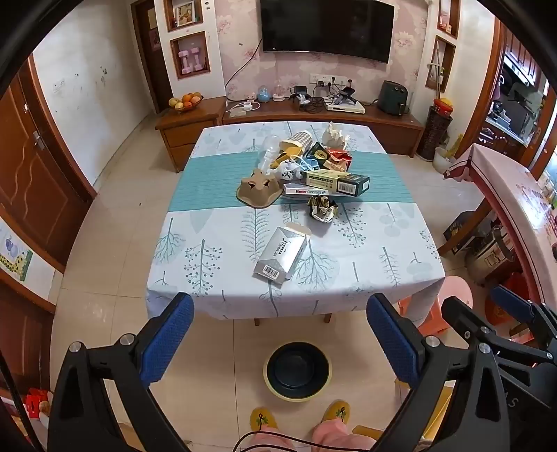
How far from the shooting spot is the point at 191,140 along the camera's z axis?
4.591ft

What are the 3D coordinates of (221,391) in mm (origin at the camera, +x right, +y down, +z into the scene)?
(-261, 728, 776)

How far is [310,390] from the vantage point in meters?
0.68

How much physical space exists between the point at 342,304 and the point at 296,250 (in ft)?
0.51

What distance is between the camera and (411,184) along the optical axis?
151.8 centimetres

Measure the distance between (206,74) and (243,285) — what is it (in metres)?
1.73

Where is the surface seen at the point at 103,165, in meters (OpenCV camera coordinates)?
(-1.939, -0.773, 1.704)

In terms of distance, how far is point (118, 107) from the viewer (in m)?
1.73

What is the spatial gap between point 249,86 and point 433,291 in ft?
6.31

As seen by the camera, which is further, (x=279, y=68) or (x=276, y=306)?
(x=279, y=68)

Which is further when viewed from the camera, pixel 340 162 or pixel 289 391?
pixel 289 391

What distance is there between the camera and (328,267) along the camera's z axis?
0.41 metres

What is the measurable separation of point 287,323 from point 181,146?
1.43 m

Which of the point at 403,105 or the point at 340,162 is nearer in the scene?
the point at 340,162

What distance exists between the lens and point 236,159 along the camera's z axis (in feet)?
2.02

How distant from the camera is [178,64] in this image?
116.7 cm

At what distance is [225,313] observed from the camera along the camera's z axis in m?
0.46
